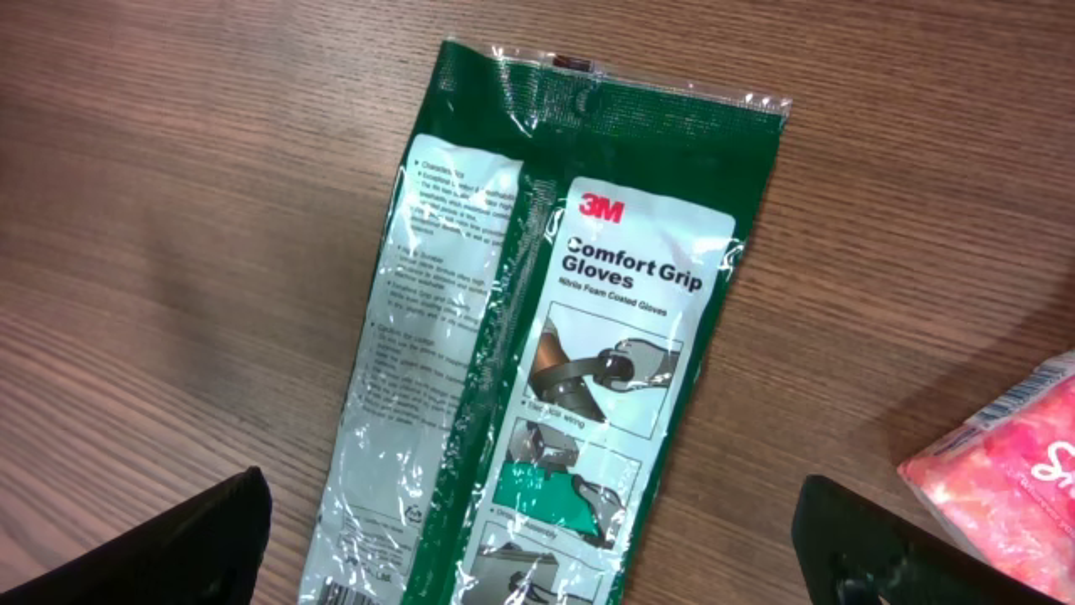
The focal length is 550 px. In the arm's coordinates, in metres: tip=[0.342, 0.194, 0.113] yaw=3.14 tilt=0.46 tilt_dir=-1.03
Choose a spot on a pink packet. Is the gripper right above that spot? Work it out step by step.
Pink packet: at (1006, 464)
Where the gripper would land: (610, 381)
Gap right in the picture ≈ 0.120 m
Gap up in the picture ≈ -0.016 m
Picture right, in the arm's axes = (cos(yaw), sin(yaw)) = (cos(3.14), sin(3.14)) = (-1.000, 0.002)
Picture up, in the arm's axes = (-sin(yaw), cos(yaw)) = (-0.002, -1.000)
Move = gap right × picture right + gap up × picture up = 0.120 × (-1.000, 0.002) + (-0.016) × (-0.002, -1.000) = (-0.120, 0.016) m
New position = tip + move = (0.342, 0.194) + (-0.120, 0.016) = (0.222, 0.210) m
Distance to move = √((-0.120)² + 0.016²) = 0.121 m
Lined up (within 0.02 m)? 0.121 ≥ 0.02, so no
